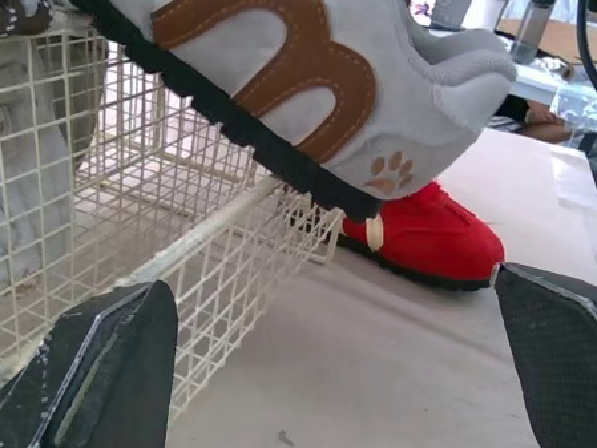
Operator: More than 110 millimeters between the camera and the spot at (259, 120)?
Robot: yes
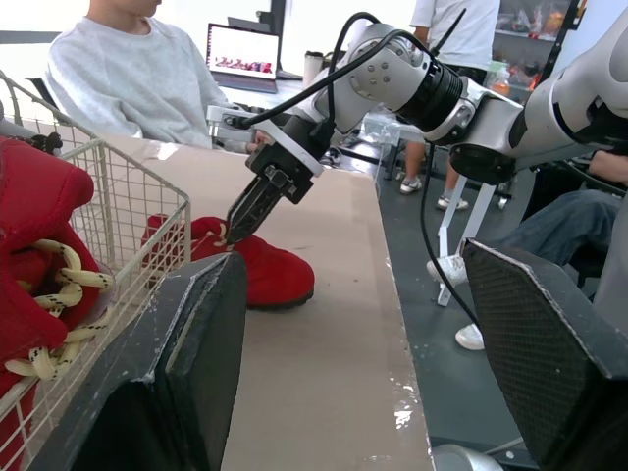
Operator: More than 700 millimeters between the camera and the spot at (371, 355)?
Robot: no
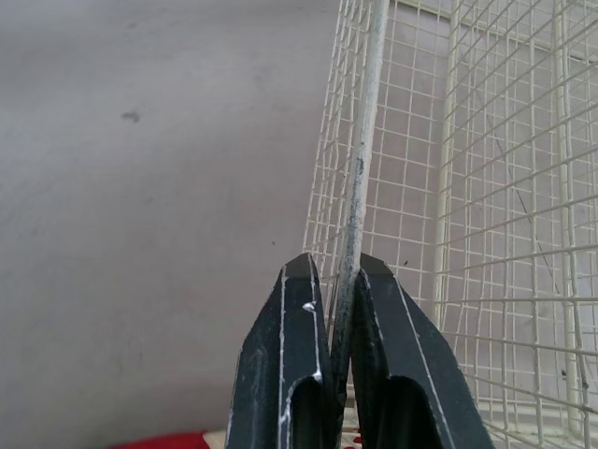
Operator: More than 200 millimeters between the camera and the spot at (301, 296)?
Robot: no
